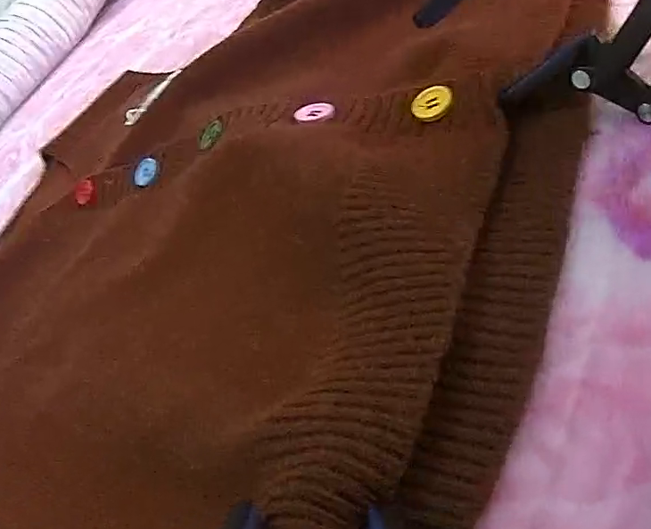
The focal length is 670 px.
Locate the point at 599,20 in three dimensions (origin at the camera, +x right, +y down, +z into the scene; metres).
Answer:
(0.127, -0.118, 0.280)

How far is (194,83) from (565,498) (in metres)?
0.36

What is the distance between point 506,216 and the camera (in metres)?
0.21

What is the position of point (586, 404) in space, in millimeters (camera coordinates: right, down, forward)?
(70, 36, 166)

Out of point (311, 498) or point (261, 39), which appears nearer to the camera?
point (311, 498)

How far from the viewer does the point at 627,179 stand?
8.46 inches

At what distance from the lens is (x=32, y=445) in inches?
9.21

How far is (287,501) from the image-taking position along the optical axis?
147 mm

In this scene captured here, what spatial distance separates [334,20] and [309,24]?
1.6cm

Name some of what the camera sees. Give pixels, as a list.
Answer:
- brown cardigan (183,284)

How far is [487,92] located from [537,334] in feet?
0.37

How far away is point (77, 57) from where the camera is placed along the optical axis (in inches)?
34.70

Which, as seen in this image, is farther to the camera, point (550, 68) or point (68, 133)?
point (68, 133)

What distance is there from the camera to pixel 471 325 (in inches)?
7.30

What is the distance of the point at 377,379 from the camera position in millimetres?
164

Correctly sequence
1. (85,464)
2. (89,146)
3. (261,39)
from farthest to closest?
(89,146) > (261,39) > (85,464)

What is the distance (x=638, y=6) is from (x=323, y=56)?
21.2cm

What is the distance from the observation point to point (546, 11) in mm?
293
